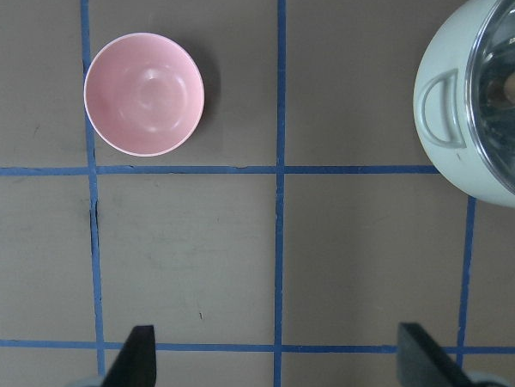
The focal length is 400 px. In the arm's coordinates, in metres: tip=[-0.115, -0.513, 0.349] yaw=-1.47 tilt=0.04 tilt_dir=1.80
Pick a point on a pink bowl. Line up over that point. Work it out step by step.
Pink bowl: pixel (143, 89)
Where the gripper would land: (263, 205)
Gap right in the picture ≈ -0.145 m
Gap up in the picture ≈ 0.144 m
Picture right, in the arm's axes = (cos(yaw), sin(yaw)) = (cos(-1.47), sin(-1.47)) = (0.101, -0.995)
Picture up, in the arm's axes = (-sin(yaw), cos(yaw)) = (0.995, 0.101)
Move = gap right · picture right + gap up · picture up = -0.145 · (0.101, -0.995) + 0.144 · (0.995, 0.101) = (0.129, 0.159) m
New position = tip + move = (-0.115, -0.513) + (0.129, 0.159) = (0.014, -0.354) m
Distance to move = √(0.129² + 0.159²) = 0.205 m
Lined up before the move (within 0.02 m)? 0.205 ≥ 0.02, so no
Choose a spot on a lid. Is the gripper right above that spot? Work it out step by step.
Lid: pixel (491, 66)
Where the gripper would land: (263, 205)
Gap right in the picture ≈ 0.246 m
Gap up in the picture ≈ 0.158 m
Picture right, in the arm's axes = (cos(yaw), sin(yaw)) = (cos(-1.47), sin(-1.47)) = (0.101, -0.995)
Picture up, in the arm's axes = (-sin(yaw), cos(yaw)) = (0.995, 0.101)
Move = gap right · picture right + gap up · picture up = 0.246 · (0.101, -0.995) + 0.158 · (0.995, 0.101) = (0.182, -0.229) m
New position = tip + move = (-0.115, -0.513) + (0.182, -0.229) = (0.067, -0.742) m
Distance to move = √(0.182² + (-0.229)²) = 0.293 m
Lined up (within 0.02 m)? 0.293 ≥ 0.02, so no
